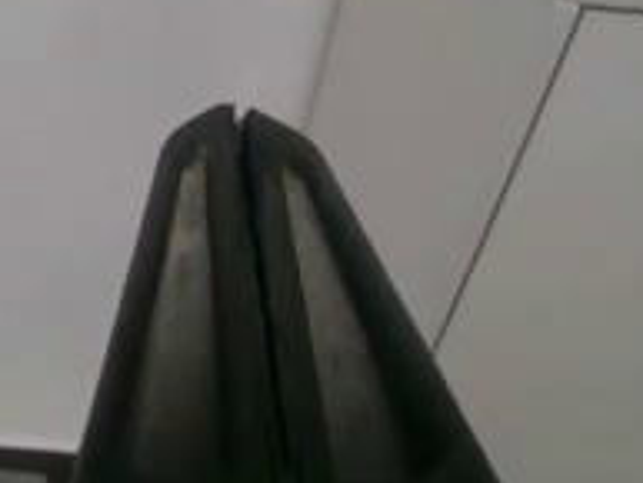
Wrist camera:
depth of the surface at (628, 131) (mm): 428
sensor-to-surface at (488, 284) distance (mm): 476
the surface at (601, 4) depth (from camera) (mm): 386
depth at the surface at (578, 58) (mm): 399
